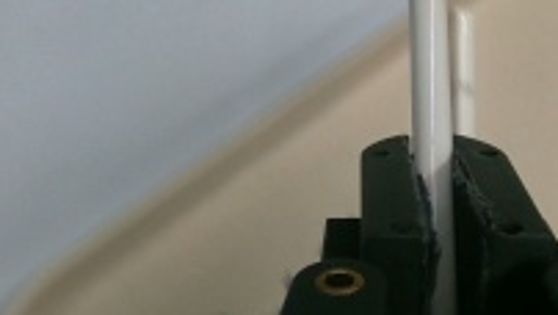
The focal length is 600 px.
i need the depth for the white chopstick at (426, 26)
A rough figure will do.
=> About 98 mm.
how far away is point (230, 64) from the camera in this shot
A rough figure will do.
=> About 213 mm.
For this image, determine the depth of point (296, 64). A rough figure will do.
=> About 214 mm.
What's the distance to point (294, 167) from the camera position? A rough figure will do.
=> About 195 mm.
Point (106, 42) — depth? A rough figure will do.
=> About 216 mm.
Give me the depth of point (258, 205). A rough figure will do.
=> About 190 mm.
the depth at point (230, 45)? A rough figure will do.
=> About 216 mm.
What depth would a depth sensor at the camera report for point (81, 128)? A rough figure will do.
=> About 202 mm.
